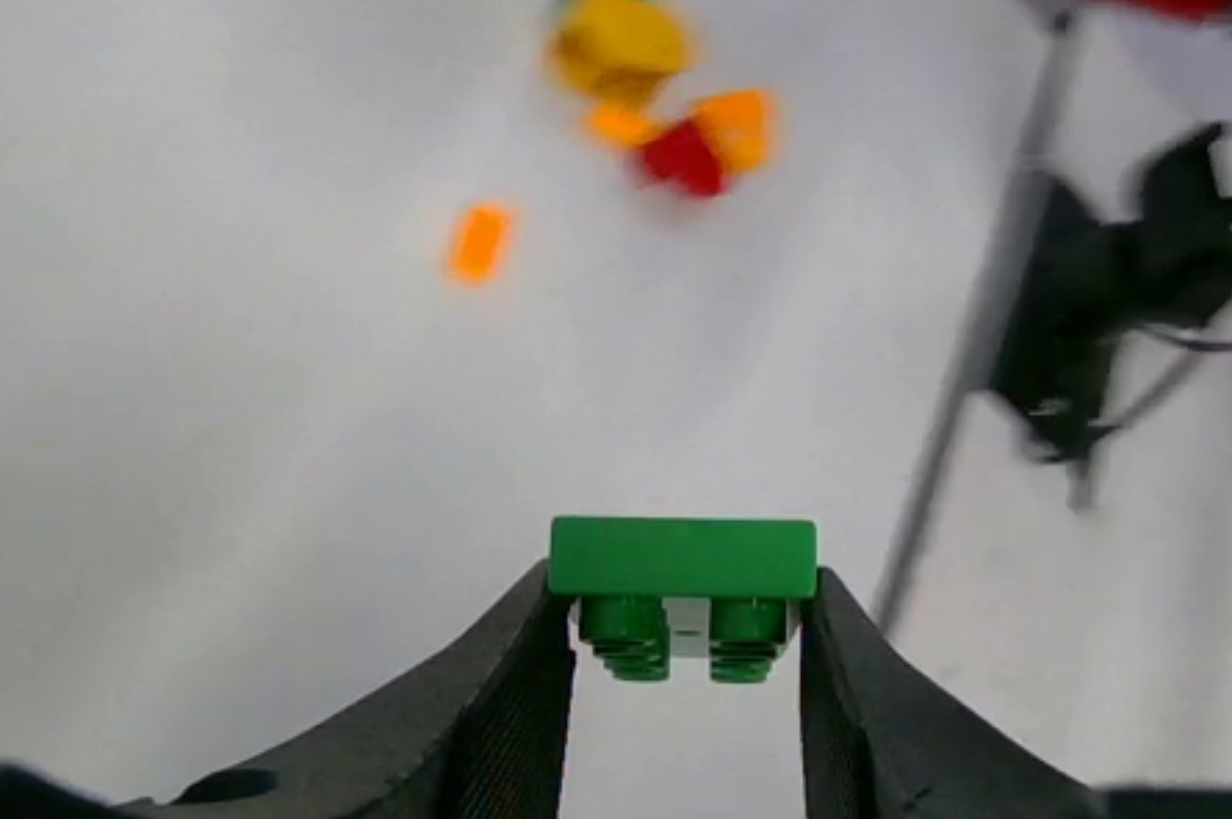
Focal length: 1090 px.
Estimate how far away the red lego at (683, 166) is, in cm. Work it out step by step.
True size ≈ 3.5 cm
Opposite edges: (660, 132), (703, 197)
Size in pixels = √((703 − 660)² + (197 − 132)²) = 78 px
Depth = focal length × true size ÷ size in pixels = 1090 × 3.5 ÷ 78 = 48.9 cm
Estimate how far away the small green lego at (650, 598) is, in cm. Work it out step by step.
True size ≈ 2.8 cm
Opposite edges: (565, 597), (797, 602)
Size in pixels = √((797 − 565)² + (602 − 597)²) = 232 px
Depth = focal length × true size ÷ size in pixels = 1090 × 2.8 ÷ 232 = 13.2 cm
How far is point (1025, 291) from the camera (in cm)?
62.8
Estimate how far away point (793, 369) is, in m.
0.508
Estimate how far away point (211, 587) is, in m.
0.341
